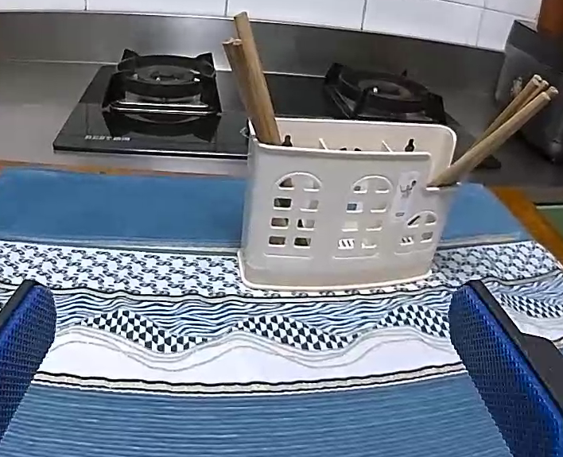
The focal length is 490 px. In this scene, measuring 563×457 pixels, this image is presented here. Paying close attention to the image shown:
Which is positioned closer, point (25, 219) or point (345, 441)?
point (345, 441)

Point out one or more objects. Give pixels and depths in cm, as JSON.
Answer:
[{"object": "blue patterned cloth", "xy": [232, 427], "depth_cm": 32.2}, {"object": "white plastic utensil holder", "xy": [347, 217], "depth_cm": 41.6}]

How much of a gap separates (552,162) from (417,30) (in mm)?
488

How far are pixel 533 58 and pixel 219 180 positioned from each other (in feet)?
2.22

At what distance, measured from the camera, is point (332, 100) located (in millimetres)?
979

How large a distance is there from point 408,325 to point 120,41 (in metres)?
0.91

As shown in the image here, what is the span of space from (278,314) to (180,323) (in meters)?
0.08

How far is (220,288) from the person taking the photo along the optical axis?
1.450ft

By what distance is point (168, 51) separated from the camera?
1037 millimetres

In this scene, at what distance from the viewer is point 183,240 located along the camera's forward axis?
1.634 ft

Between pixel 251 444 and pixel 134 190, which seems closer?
pixel 251 444

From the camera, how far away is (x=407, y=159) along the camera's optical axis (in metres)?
0.39

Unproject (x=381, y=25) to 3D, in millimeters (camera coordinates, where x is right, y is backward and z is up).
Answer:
(249, -1100, 485)

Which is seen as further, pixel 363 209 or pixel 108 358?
pixel 363 209

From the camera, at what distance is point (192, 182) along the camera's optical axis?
60.4 centimetres

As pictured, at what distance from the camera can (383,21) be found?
109.5 centimetres

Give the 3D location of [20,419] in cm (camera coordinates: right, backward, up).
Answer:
(-17.6, -29.0, -14.1)

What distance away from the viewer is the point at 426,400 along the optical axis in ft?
1.18
